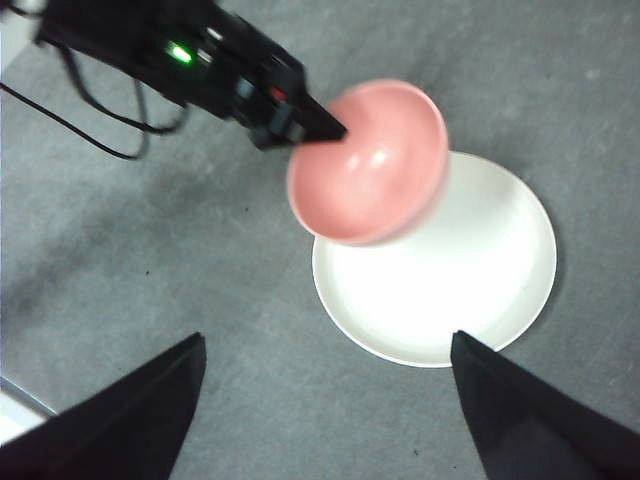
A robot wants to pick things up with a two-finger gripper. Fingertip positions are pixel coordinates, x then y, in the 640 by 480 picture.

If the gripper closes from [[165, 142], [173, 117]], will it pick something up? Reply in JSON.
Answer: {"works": true}

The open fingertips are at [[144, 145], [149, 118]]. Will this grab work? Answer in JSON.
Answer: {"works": true}

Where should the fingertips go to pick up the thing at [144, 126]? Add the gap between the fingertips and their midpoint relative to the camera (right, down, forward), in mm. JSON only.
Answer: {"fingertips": [[151, 143], [158, 123]], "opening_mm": 33, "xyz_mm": [-216, -132, 567]}

